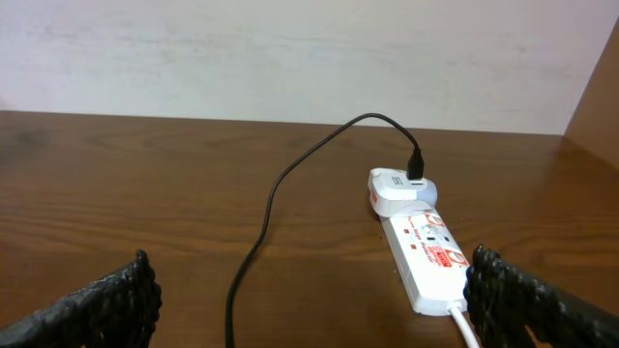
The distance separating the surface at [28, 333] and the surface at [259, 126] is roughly 54.7cm.
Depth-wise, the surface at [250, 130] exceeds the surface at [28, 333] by 51.3cm.
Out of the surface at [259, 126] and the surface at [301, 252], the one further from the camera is the surface at [259, 126].
